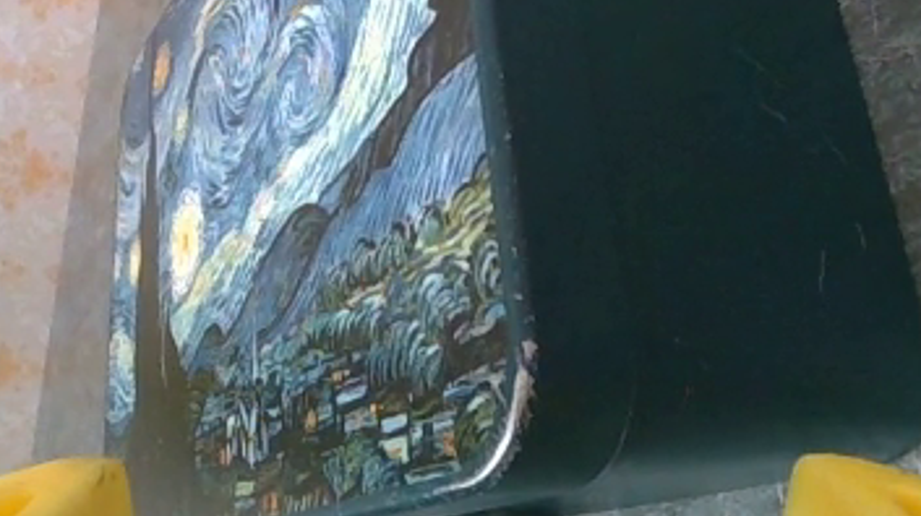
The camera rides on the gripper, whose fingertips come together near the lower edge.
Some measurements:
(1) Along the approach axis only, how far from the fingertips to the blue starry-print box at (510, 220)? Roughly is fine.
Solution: 1 in
